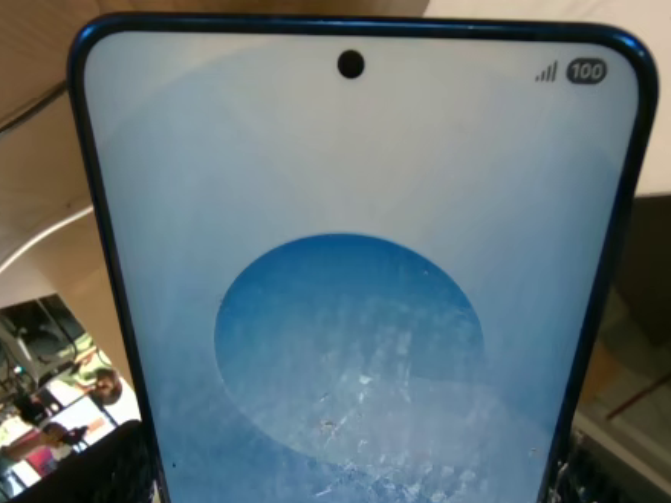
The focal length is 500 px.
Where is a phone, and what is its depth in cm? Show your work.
Position in the image: (364, 173)
Endpoints: (111, 281), (606, 286)
Apparent size = sqrt((606 - 111)^2 + (286 - 281)^2) = 495 px
True size ≈ 7.5 cm
Depth = focal length * true size / apparent size = 500 * 7.5 / 495 = 7.6 cm
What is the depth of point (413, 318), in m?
0.079
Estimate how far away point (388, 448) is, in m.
0.088
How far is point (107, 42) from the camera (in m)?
0.065
